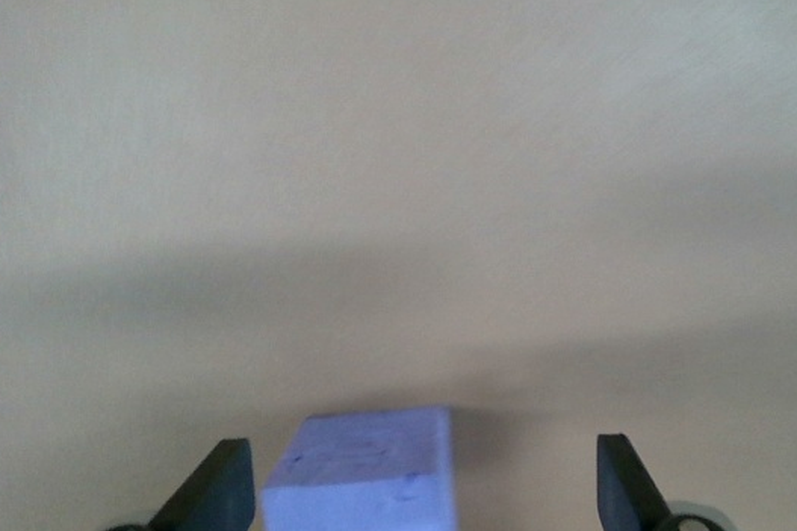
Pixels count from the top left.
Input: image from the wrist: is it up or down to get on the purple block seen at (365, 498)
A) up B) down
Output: B) down
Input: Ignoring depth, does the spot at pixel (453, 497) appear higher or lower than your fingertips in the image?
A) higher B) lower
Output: B) lower
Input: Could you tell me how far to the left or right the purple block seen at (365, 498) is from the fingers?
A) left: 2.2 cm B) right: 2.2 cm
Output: A) left: 2.2 cm
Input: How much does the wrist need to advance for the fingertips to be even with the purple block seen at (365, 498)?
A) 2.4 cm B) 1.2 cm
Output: A) 2.4 cm
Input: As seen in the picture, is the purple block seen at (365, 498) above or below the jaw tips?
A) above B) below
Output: B) below
